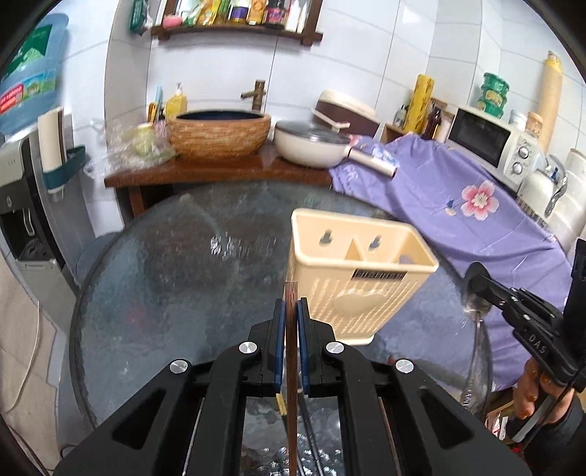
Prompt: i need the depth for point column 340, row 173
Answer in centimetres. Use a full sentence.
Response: From the lens, point column 340, row 173 is about 77.0 cm away.

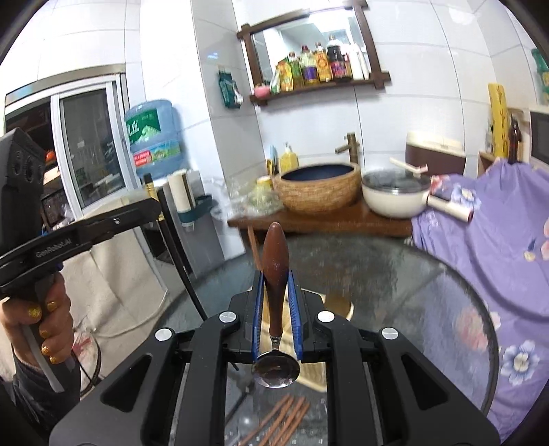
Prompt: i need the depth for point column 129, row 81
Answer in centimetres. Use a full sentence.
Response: From the lens, point column 129, row 81 is about 82.6 cm away.

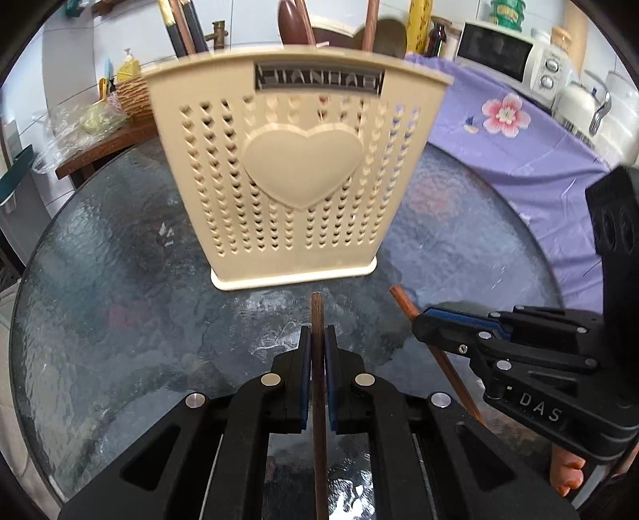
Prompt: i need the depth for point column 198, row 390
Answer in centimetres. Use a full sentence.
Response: From the lens, point column 198, row 390 is about 13.0 cm away.

